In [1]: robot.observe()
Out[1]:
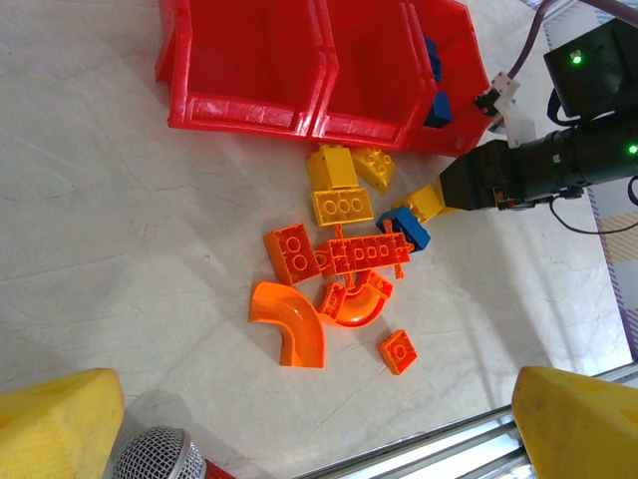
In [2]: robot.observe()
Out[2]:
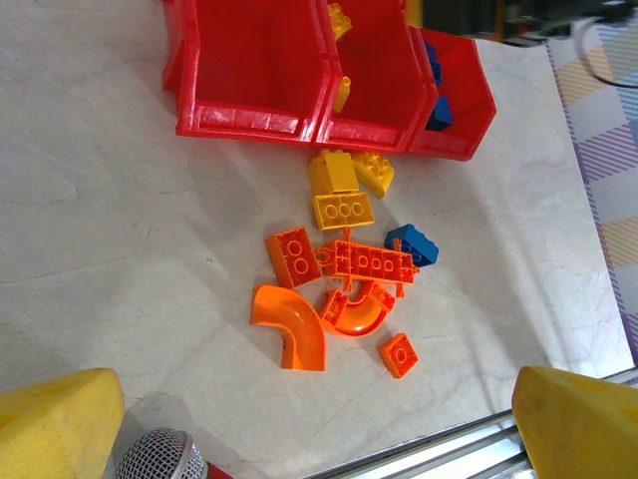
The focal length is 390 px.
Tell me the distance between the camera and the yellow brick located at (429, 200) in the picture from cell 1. about 0.424 m
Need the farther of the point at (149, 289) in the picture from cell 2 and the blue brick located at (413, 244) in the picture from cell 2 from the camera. the blue brick located at (413, 244) in the picture from cell 2
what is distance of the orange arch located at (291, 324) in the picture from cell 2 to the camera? about 0.322 m
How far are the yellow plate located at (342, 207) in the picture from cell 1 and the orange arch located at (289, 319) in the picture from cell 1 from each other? about 0.120 m
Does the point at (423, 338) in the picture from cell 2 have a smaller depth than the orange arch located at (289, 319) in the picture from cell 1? no
